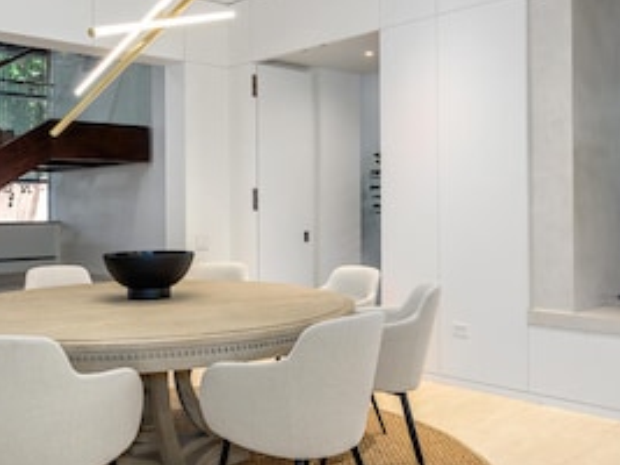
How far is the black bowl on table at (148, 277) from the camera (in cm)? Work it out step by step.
Edge pixels: (102, 259), (193, 259)
Real size: about 40.1 cm
Apparent size = 193 - 102 = 91 px
Focal length: about 700 px
Distance = focal length * real size / apparent size = 700 * 40.1 / 91 = 308.5 cm
